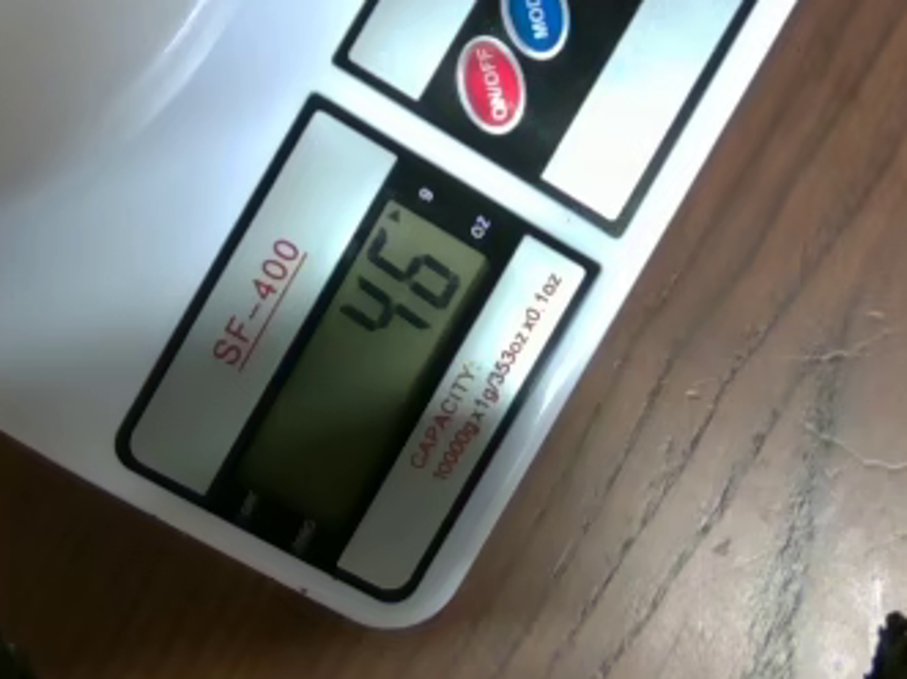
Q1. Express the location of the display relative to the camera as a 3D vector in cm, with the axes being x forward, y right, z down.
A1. 14.8, -2.3, 1.5

